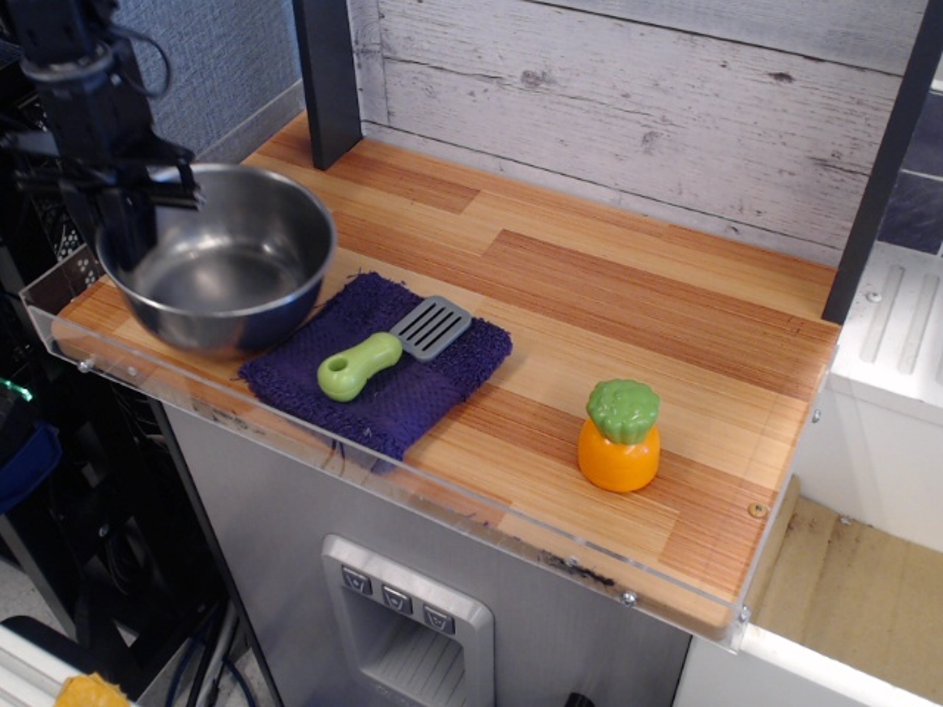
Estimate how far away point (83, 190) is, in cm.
45.4
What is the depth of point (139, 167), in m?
0.455
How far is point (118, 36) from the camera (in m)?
0.444
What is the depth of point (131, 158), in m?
0.437
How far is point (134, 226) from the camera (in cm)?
45.9
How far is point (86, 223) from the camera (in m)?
0.463
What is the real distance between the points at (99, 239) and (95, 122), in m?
0.069
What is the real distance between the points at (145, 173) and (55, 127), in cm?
4.6
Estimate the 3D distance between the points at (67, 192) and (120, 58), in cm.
7.2
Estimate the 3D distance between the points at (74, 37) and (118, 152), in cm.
5.7
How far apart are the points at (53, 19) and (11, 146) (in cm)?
8.4
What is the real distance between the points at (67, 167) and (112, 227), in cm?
3.7
